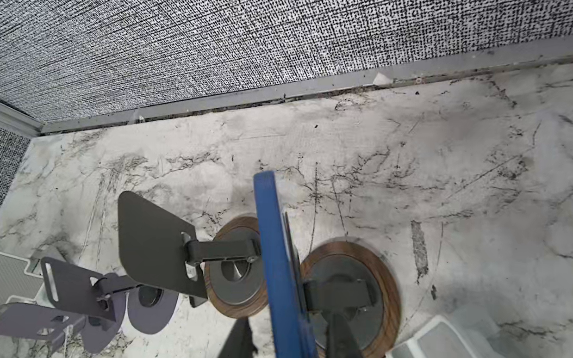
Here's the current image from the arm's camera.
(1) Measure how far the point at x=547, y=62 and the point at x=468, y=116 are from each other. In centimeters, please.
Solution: 7.5
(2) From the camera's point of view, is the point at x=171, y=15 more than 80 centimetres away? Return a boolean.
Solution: False
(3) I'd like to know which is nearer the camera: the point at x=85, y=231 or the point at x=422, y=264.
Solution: point at x=422, y=264
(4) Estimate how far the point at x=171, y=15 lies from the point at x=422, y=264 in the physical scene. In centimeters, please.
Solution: 35.5
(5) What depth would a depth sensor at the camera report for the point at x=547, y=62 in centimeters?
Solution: 26.1
